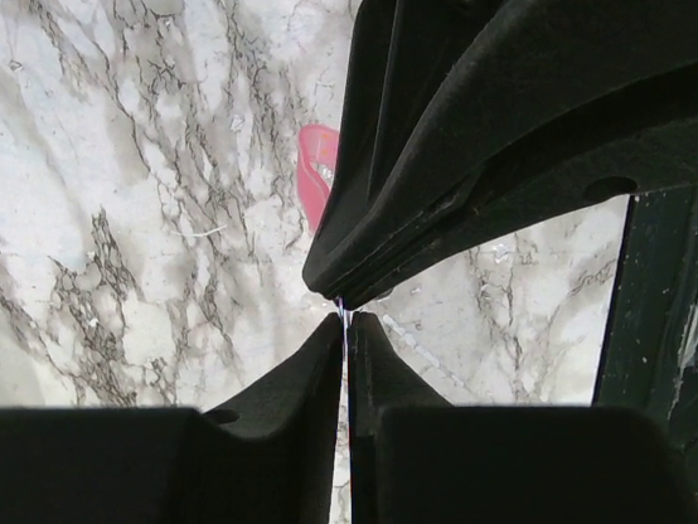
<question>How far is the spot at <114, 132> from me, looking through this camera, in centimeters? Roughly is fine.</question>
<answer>34 centimeters</answer>
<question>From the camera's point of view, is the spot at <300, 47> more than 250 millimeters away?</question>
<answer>Yes</answer>
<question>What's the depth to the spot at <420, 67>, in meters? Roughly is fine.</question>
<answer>0.11 meters</answer>
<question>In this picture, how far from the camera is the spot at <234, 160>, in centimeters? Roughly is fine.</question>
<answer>34 centimeters</answer>
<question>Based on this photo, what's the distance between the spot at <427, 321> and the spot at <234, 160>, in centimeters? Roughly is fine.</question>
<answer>18 centimeters</answer>
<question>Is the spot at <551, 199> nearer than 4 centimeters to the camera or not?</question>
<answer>No</answer>
